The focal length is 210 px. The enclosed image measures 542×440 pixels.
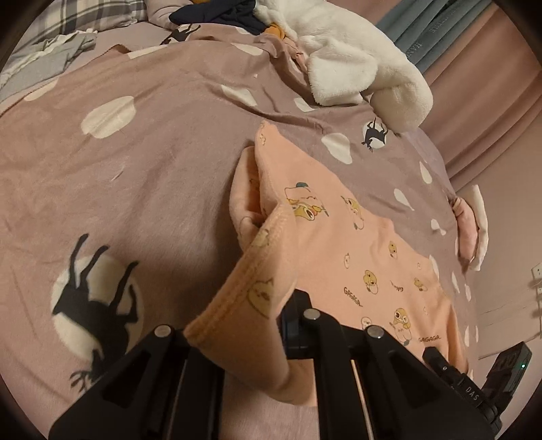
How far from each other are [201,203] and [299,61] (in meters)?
0.387

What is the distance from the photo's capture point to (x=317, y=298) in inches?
5.06

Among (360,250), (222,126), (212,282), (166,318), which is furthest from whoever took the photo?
(222,126)

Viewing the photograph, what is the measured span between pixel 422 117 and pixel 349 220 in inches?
17.04

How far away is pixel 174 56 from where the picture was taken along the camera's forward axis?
0.213m

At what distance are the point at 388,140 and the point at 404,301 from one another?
0.378 m

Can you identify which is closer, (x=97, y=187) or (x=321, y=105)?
(x=97, y=187)

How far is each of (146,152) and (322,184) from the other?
0.533 ft

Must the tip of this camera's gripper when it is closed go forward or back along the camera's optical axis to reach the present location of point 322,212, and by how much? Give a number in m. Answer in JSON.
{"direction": "forward", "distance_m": 0.032}

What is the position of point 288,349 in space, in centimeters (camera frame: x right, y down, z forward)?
(0.7, 5.3, 7.5)

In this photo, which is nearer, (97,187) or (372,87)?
(97,187)

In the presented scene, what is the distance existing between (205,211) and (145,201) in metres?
0.048

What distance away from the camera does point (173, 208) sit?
14.2 cm

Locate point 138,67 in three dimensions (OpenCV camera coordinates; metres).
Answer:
(-0.182, -0.212, 0.180)

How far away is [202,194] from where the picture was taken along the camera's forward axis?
160mm

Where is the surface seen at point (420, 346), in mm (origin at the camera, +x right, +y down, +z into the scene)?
(179, 150, 168)

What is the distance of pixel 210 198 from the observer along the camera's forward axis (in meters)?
0.162

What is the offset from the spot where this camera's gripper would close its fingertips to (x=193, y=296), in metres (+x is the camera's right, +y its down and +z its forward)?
(-0.050, 0.013, -0.010)

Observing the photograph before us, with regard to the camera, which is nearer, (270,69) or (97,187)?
(97,187)

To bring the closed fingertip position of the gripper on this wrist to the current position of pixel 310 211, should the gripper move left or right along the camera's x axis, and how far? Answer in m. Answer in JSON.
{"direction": "right", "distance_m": 0.029}

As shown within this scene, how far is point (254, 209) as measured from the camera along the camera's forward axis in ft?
0.466

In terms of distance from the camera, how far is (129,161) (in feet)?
0.449

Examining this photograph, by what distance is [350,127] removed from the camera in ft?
1.247

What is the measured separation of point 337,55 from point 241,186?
0.389 meters

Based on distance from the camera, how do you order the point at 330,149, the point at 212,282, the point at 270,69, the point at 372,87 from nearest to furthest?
the point at 212,282, the point at 330,149, the point at 270,69, the point at 372,87

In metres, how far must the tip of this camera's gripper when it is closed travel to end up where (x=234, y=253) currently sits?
0.036

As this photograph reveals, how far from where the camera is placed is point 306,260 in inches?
5.31
